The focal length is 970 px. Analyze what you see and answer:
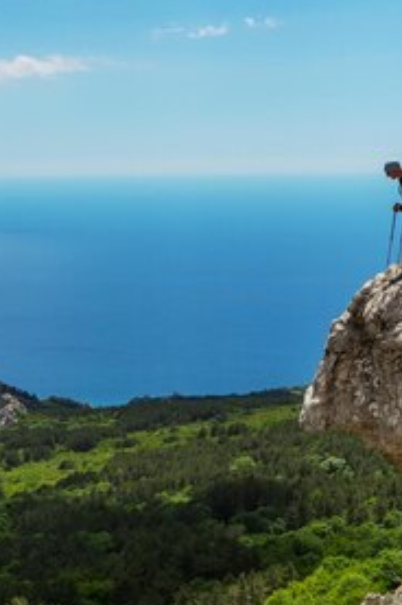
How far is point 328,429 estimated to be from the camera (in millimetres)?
17902

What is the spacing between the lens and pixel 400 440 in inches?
647

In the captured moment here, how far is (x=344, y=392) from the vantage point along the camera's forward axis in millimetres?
17787

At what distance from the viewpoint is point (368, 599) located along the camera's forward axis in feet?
117

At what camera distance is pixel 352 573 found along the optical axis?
229 ft

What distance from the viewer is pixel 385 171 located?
16473mm

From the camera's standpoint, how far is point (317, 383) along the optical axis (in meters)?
18.1

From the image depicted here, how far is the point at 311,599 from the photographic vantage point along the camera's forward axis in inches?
2669

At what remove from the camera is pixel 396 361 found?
1648cm
